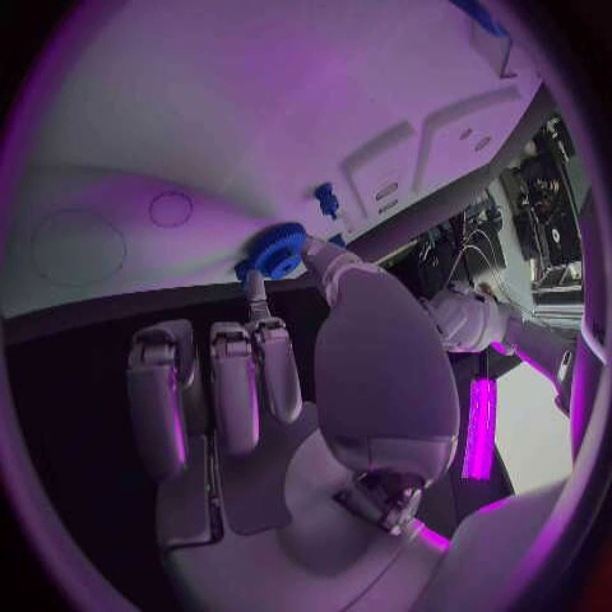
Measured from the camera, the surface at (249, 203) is 0.104 metres away.
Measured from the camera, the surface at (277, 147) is 0.072 metres away.
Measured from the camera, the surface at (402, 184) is 0.143 metres away.
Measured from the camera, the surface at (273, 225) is 0.141 metres away.
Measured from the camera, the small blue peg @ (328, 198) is 0.118 metres away.
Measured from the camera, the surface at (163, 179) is 0.055 metres away.
